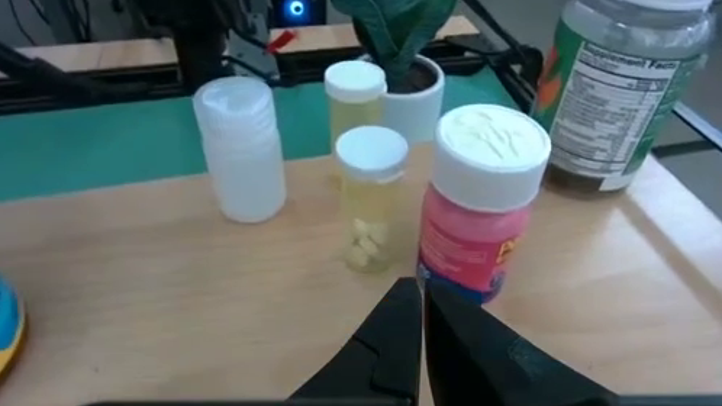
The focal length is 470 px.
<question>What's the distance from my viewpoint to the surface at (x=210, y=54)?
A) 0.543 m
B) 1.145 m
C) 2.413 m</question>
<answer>A</answer>
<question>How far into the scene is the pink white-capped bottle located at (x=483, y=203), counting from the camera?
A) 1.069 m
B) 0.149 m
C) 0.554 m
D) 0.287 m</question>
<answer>B</answer>
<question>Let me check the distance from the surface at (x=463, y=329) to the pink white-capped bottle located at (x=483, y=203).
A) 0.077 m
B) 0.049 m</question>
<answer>A</answer>
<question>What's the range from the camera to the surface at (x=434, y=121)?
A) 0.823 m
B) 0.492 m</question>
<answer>B</answer>
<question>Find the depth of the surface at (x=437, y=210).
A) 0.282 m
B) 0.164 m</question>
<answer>B</answer>
